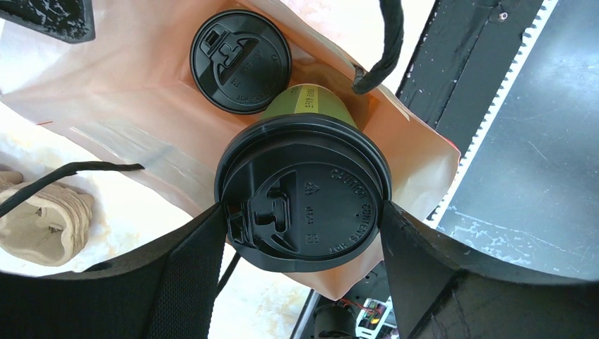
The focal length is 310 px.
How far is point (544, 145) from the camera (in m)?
0.405
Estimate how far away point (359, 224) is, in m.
0.144
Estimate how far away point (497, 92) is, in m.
0.389
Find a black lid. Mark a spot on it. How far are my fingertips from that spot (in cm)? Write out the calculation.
Where the fingertips would meet: pixel (304, 209), depth ≈ 14.9 cm
Black lid: pixel (240, 58), depth ≈ 26.4 cm
Forward = object depth - fingertip depth = 26.4 - 14.9 = 11.5 cm
Right of the fingertips ≈ -5.6 cm
Down from the fingertips ≈ -11.6 cm
Distance = sqrt(forward^2 + right^2 + down^2) = sqrt(11.5^2 + (-5.6)^2 + (-11.6)^2) = 17.3 cm
